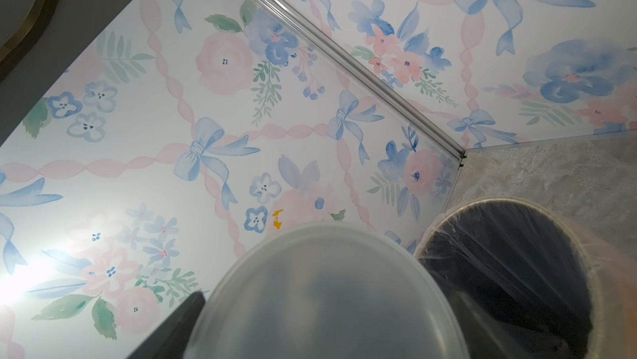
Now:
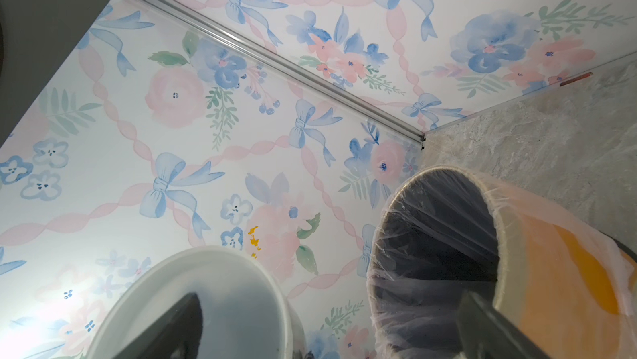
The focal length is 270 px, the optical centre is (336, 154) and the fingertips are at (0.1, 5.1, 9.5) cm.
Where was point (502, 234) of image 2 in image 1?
[600, 300]
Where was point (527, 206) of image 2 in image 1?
[627, 272]
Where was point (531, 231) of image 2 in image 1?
[631, 302]
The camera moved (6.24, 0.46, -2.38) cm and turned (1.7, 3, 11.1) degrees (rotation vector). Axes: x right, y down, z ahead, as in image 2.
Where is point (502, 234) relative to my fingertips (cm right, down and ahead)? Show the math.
Match in image 1: (600, 300)
Lens distortion: small
Without the rotation = (600, 300) rotated by (-1.7, -3, -11.1) degrees = (599, 252)
Shift in x = 599 - 502 = 97 px
Pixels from centre = 599 - 336 = 263 px
Depth = (focal length · move right - pixels from centre · move ahead) / shift = (270 · 6.24 - 263 · (-2.38)) / 97 = (1684.8 - (-625.94)) / 97 = 2310.74 / 97 = 23.8 cm
Right of the camera ≈ 14.7 cm
Down from the camera ≈ 6.6 cm
From the fingertips = (right, down, depth) - fingertips = (14.7, 6.6, 23.8) - (0.1, 5.1, 9.5) = (14.6, 1.5, 14.3) cm
Would the fingertips close on that exact spot? no
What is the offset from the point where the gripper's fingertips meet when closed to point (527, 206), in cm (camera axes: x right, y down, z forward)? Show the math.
Match in image 1: (627, 272)
Lens distortion: small
Without the rotation = (627, 272) rotated by (-1.7, -3, -11.1) degrees = (618, 220)
Shift in x = 618 - 527 = 91 px
Pixels from centre = 618 - 336 = 282 px
Depth = (focal length · move right - pixels from centre · move ahead) / shift = (270 · 6.24 - 282 · (-2.38)) / 91 = (1684.8 - (-671.16)) / 91 = 2355.96 / 91 = 25.9 cm
Right of the camera ≈ 18.5 cm
Down from the camera ≈ 4.6 cm
From the fingertips = (right, down, depth) - fingertips = (18.5, 4.6, 25.9) - (0.1, 5.1, 9.5) = (18.4, -0.5, 16.4) cm
Would the fingertips close on that exact spot? no
